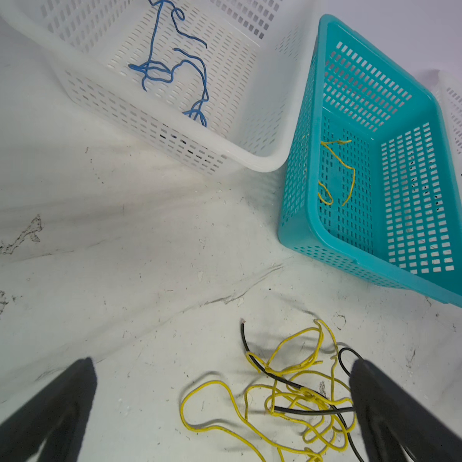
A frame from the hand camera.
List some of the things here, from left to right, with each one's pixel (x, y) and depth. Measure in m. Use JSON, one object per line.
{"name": "blue cord", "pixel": [167, 74], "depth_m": 0.350}
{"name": "yellow cord", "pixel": [320, 437], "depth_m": 0.276}

